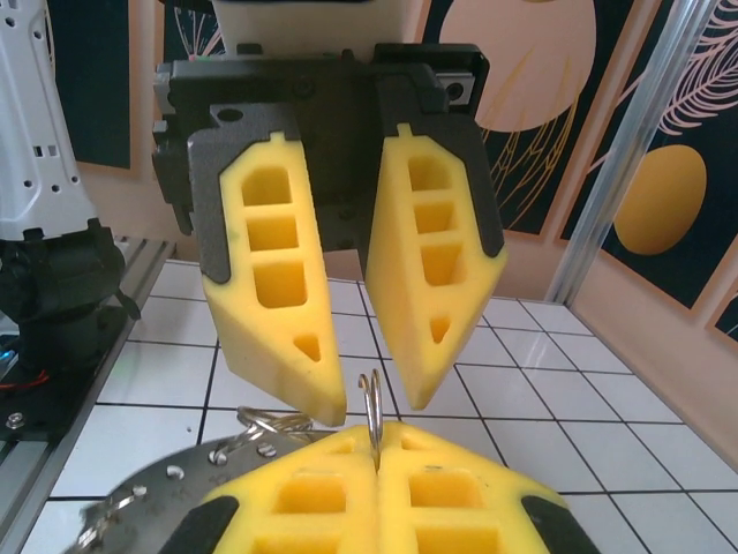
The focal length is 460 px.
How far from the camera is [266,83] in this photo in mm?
120

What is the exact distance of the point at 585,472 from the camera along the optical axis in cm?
47.7

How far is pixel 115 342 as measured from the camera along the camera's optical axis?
0.497 metres

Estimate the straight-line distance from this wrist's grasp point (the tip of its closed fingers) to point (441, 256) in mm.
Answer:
46

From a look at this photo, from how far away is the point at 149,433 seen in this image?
0.404m

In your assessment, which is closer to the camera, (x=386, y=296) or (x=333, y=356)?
(x=333, y=356)

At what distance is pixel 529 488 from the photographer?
0.212 ft

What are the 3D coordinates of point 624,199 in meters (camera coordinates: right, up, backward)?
(0.451, 0.146, -0.797)

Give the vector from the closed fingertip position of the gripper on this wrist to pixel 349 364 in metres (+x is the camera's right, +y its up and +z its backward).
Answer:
(-0.025, -0.066, -0.463)

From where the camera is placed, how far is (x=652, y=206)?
74.0cm

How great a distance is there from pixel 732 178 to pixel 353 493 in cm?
76.4

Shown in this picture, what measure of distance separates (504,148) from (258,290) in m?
0.742

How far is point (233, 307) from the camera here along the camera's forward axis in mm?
93

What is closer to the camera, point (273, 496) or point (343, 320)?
point (273, 496)

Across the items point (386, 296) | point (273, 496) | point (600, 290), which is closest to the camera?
point (273, 496)

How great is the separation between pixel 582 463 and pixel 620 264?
431 mm

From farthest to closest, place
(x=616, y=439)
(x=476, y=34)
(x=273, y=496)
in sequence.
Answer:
(x=476, y=34)
(x=616, y=439)
(x=273, y=496)

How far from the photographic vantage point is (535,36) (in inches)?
27.22

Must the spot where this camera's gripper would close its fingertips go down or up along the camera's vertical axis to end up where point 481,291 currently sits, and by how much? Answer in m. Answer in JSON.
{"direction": "up", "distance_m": 0.032}

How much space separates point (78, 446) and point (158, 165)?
350 mm

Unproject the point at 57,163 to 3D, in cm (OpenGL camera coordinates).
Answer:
(-24.8, 9.4, -35.9)

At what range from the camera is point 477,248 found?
0.108 metres

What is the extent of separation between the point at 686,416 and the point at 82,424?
28.59 inches

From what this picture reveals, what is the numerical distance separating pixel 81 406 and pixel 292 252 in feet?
1.367

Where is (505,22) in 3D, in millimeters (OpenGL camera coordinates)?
(205, 387, -675)

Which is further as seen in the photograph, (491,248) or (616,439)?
(616,439)

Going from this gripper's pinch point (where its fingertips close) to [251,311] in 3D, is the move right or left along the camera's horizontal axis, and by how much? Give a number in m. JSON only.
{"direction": "left", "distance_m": 0.026}
